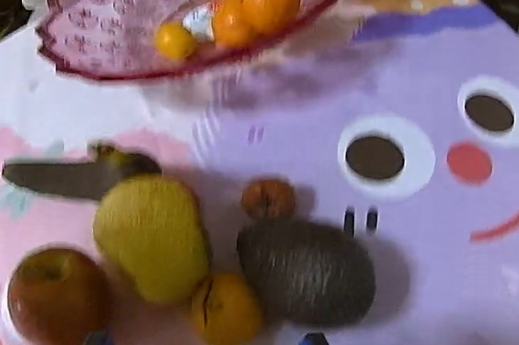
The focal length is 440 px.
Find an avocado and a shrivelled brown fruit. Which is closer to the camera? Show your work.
Avocado: pixel (308, 274), depth: about 20.3 cm
Shrivelled brown fruit: pixel (269, 197), depth: about 25.4 cm
Depths: 20.3 < 25.4
Closer: avocado
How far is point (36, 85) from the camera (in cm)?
41.1
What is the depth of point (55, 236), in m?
0.32
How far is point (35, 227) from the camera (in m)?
0.33
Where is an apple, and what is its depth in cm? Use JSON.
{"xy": [60, 297], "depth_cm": 23.4}
